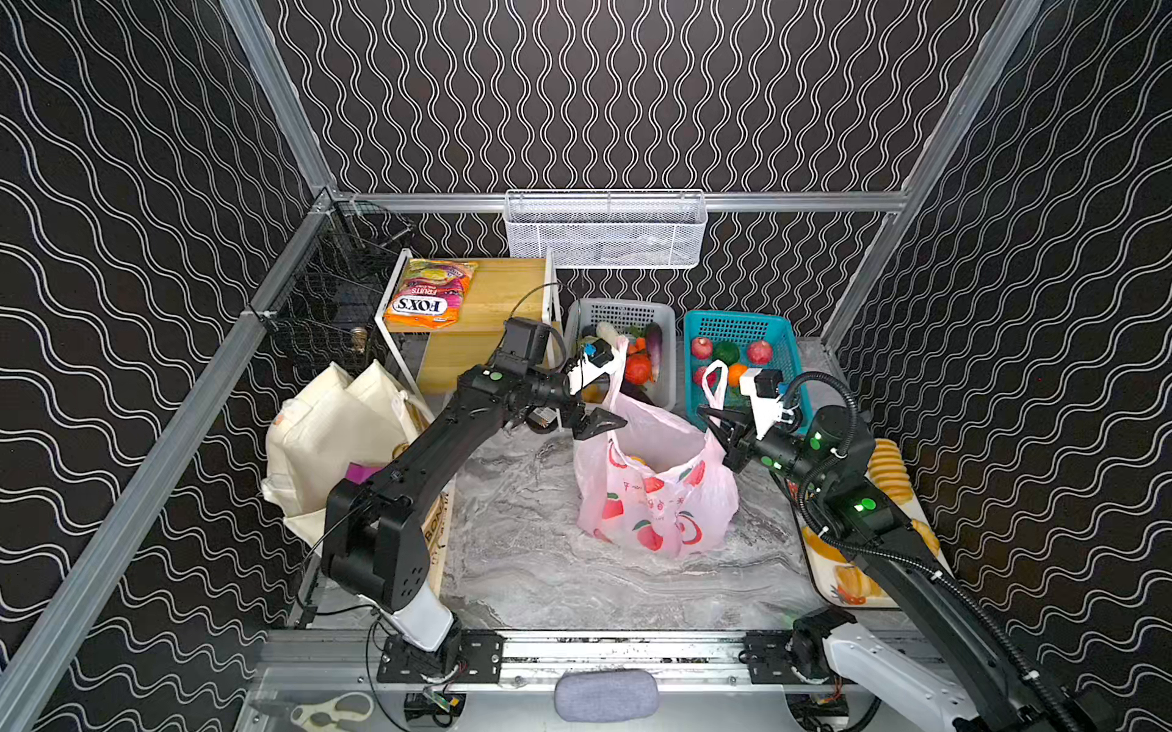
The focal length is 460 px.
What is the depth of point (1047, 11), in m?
0.677
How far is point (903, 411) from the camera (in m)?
0.971
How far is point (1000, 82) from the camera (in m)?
0.754
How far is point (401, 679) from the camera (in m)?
0.739
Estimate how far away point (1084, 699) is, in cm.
39.2
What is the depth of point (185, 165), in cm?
60.6
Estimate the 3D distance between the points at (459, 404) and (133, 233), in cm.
43.3
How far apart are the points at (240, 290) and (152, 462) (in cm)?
29.4
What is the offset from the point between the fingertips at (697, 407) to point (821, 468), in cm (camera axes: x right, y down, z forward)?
11.3, 6.6, -15.1
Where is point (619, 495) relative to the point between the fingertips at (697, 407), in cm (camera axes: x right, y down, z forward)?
-11.4, 15.4, 8.8
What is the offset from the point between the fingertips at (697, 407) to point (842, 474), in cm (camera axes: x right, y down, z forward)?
13.3, 7.2, -15.9
